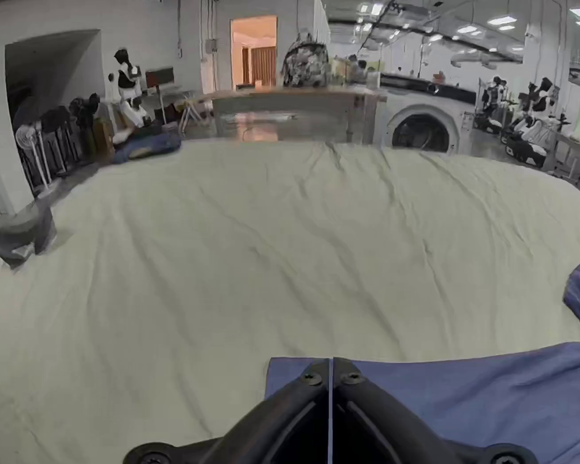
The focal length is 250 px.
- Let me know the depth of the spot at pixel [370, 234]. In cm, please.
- Approximately 37.0 centimetres.
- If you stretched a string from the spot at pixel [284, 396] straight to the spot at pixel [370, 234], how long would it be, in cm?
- About 32.4 centimetres apart.
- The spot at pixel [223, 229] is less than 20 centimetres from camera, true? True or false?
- False.
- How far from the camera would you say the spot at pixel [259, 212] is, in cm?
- About 43.2 centimetres.
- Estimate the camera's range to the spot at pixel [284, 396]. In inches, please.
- 3.0 inches.
